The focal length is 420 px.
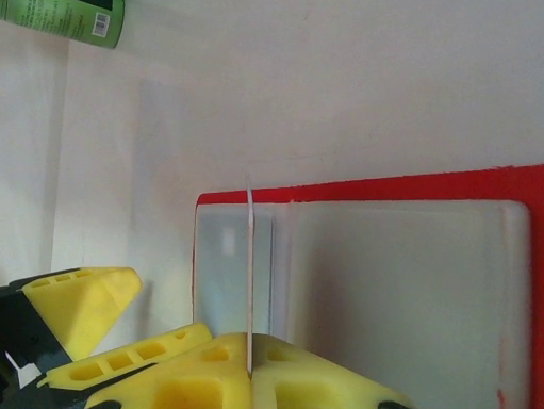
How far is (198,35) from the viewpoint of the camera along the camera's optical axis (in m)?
0.23

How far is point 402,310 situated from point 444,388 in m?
0.02

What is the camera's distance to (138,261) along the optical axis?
0.921 ft

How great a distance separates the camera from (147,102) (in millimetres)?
290

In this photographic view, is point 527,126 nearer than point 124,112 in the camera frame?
Yes

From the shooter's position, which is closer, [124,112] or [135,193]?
[135,193]

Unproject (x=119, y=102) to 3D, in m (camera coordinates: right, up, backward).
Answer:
(-0.129, 0.086, -0.347)

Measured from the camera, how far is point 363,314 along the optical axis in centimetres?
11.7

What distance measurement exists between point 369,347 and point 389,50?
0.273 ft

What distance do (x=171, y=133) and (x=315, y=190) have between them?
137 mm

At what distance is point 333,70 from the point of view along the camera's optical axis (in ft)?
0.46

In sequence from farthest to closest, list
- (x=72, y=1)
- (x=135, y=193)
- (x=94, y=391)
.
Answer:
(x=72, y=1)
(x=135, y=193)
(x=94, y=391)

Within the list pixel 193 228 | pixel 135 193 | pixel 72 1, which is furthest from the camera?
pixel 72 1

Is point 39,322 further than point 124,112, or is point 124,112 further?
point 124,112

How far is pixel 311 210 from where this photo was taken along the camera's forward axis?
141mm

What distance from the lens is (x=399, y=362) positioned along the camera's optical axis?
0.350 feet

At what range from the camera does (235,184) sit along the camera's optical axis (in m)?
0.18

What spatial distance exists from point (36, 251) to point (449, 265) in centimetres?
64.4

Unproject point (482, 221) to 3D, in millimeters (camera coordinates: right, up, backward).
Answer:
(46, -4, -94)

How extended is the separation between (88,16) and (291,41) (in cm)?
25.8

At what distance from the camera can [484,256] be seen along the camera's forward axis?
0.09m

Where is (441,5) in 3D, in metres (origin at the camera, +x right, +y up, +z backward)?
(0.043, 0.051, -0.109)

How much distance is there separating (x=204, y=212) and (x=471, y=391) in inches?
5.07
